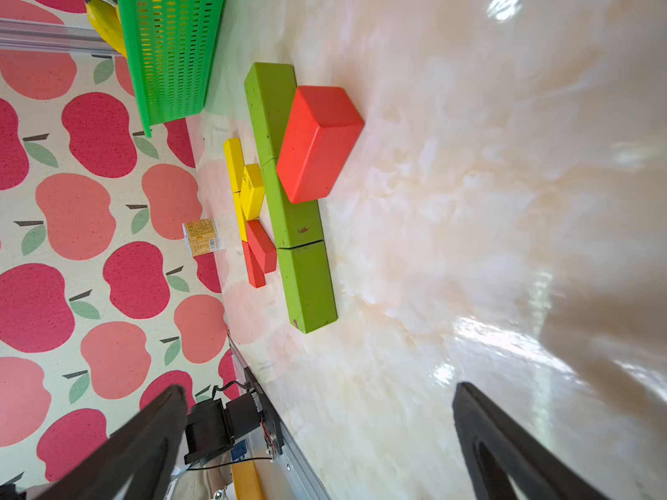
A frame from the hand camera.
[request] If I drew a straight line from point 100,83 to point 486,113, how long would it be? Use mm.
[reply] 859 mm
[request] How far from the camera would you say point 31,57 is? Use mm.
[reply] 550 mm
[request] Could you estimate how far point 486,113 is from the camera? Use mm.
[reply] 103 mm
